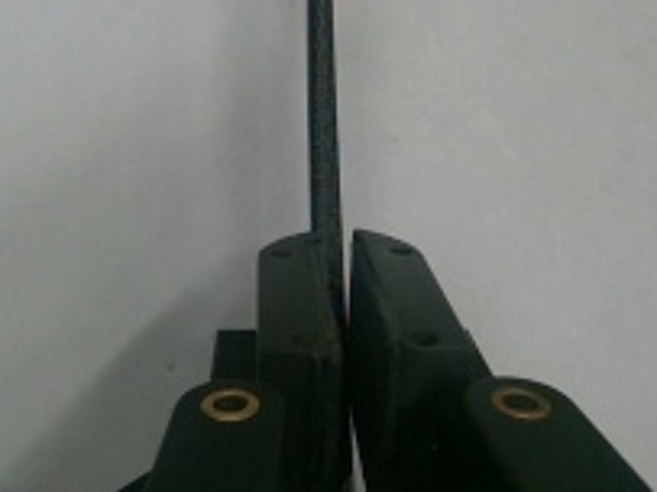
Q: How far from the camera would you say the spot at pixel (626, 40) is, in cm? Reply in plain English.
A: The depth at the spot at pixel (626, 40) is 17 cm.
Q: How far from the camera would you say the spot at pixel (441, 160) is, in cm? Reply in plain English.
A: The depth at the spot at pixel (441, 160) is 15 cm.
Q: How far from the camera would you say the spot at pixel (639, 218) is, in cm? Reply in plain English.
A: The depth at the spot at pixel (639, 218) is 15 cm.
Q: How far from the camera would you say the spot at pixel (11, 422) is, in cm? Reply in plain English.
A: The depth at the spot at pixel (11, 422) is 11 cm.
Q: How far from the camera would you say the spot at pixel (393, 166) is, in cm? Reply in plain English.
A: The depth at the spot at pixel (393, 166) is 15 cm.
Q: How far from the camera would you say the spot at pixel (373, 147) is, in cm? Reply in plain English.
A: The depth at the spot at pixel (373, 147) is 15 cm.
Q: Estimate depth: the spot at pixel (270, 53). (Unit: cm) Reply in plain English.
A: The spot at pixel (270, 53) has a depth from the camera of 15 cm.
Q: What's the 3D distance the spot at pixel (11, 422) to the spot at pixel (639, 218), in cm? Reply in plain English.
A: The direct distance between the spot at pixel (11, 422) and the spot at pixel (639, 218) works out to 13 cm.
